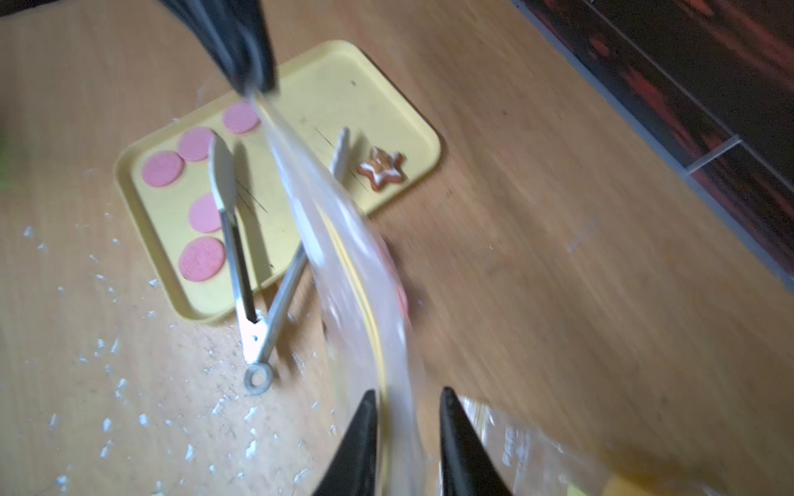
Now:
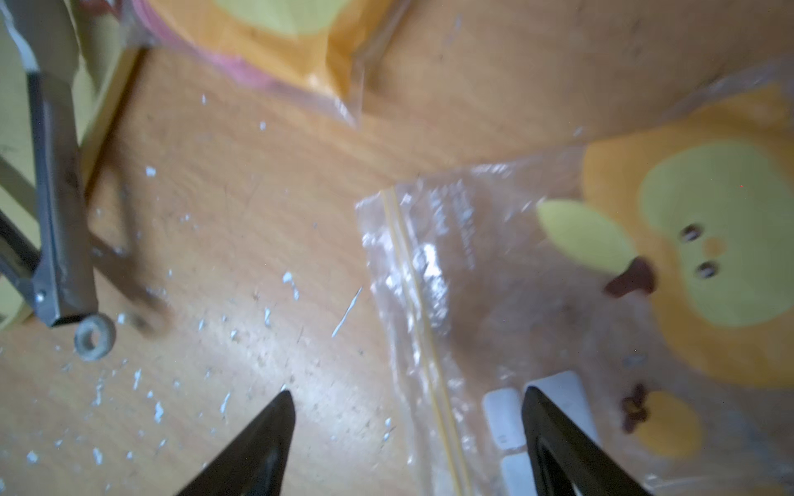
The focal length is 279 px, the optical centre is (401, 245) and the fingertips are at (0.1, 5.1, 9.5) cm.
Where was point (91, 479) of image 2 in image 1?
[173, 467]
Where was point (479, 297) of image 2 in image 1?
out of view
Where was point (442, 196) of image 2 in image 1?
[514, 435]
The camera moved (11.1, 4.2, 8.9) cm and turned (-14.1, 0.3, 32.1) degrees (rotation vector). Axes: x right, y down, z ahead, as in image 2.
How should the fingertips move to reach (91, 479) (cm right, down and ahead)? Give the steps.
In image 1: (173, 467)
Lens distortion: small
Corrected for the turn = (173, 467) rotated by (14.1, -0.3, -32.1) degrees = (321, 442)
Disparity in x = 321 - 91 = 230 px
Pixels from centre = 321 - 401 = -80 px
Depth = (focal length * move right - pixels from centre * move ahead) / disparity = (279 * 11.1 - (-80) * 8.9) / 230 = (3096.9 - (-712)) / 230 = 3808.9 / 230 = 16.6 cm
Right of the camera: about -18.5 cm
Down from the camera: about 13.0 cm
Offset = (right, down, depth) - fingertips = (-18.5, 13.0, 16.6) - (0.1, 5.1, 9.5) = (-18.6, 7.9, 7.1) cm
Is that point where the fingertips would close? no
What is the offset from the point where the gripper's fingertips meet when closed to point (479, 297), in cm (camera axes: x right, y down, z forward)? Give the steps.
In image 1: out of view, so can't triangulate
Depth: about 14.9 cm
Right of the camera: about 4.1 cm
Down from the camera: about 2.6 cm
Offset = (right, down, depth) - fingertips = (4.1, 2.6, 14.9) - (0.1, 5.1, 9.5) = (4.0, -2.5, 5.4) cm
Is that point where the fingertips would close? no
